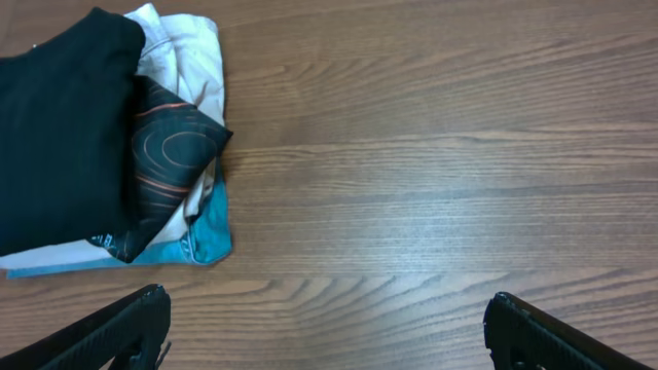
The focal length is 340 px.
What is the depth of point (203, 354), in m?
0.35
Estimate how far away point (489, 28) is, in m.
0.44
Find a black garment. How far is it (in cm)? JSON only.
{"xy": [65, 81], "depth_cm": 27.3}
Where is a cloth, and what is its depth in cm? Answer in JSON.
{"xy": [181, 56], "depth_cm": 40.4}
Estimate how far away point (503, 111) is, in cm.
40.1
